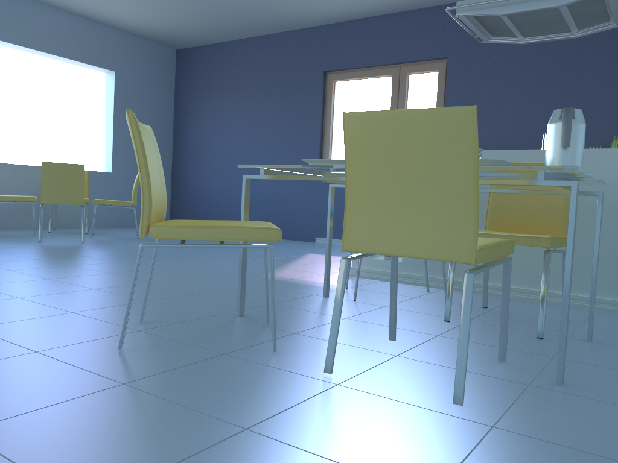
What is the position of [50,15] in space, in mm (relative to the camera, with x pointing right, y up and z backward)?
(-2891, 2412, -5984)

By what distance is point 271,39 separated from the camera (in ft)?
21.5

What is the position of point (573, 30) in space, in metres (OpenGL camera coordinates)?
(1.56, 1.19, -3.17)

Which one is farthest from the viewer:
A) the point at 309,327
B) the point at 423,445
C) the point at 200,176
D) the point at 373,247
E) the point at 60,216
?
the point at 200,176

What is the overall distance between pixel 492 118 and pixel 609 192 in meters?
2.62

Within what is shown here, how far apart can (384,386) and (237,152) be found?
5.80 m

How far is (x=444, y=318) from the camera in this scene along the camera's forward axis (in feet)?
7.21

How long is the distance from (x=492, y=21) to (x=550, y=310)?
1.73 m

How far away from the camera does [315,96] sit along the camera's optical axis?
6.20 metres

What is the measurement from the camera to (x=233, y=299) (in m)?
2.44

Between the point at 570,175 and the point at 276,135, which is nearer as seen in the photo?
the point at 570,175

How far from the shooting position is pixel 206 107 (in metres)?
7.18

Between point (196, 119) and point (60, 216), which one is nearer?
point (60, 216)

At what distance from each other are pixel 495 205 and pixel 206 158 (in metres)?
5.32

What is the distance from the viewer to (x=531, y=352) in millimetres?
1773

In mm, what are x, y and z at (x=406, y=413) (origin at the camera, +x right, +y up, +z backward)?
(217, -407, -1193)

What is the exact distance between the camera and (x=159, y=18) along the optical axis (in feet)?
20.4

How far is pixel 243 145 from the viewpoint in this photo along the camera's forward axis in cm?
682

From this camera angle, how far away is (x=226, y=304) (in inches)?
91.1

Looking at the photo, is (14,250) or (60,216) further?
(60,216)

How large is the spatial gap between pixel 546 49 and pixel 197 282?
12.6 ft

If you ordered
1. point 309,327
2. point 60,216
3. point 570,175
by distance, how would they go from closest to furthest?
point 570,175 < point 309,327 < point 60,216

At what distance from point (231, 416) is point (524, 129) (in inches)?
179
